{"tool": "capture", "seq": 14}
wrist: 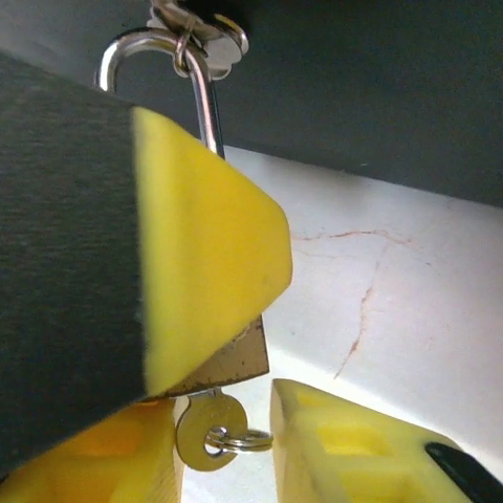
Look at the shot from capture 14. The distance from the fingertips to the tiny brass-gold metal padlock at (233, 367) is 0.8 inches.
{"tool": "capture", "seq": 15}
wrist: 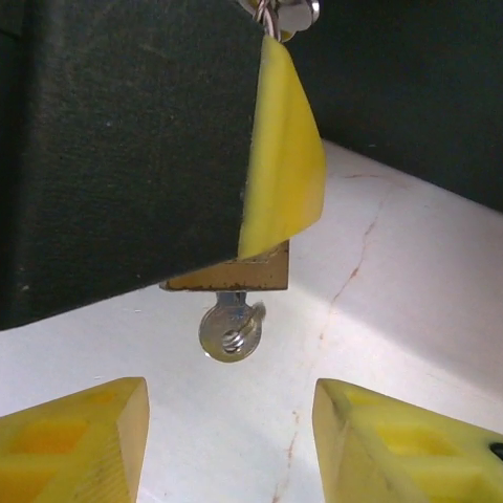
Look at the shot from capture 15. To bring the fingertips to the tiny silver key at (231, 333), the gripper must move 0.0 inches to the left, 0.5 inches up and 0.2 inches forward.
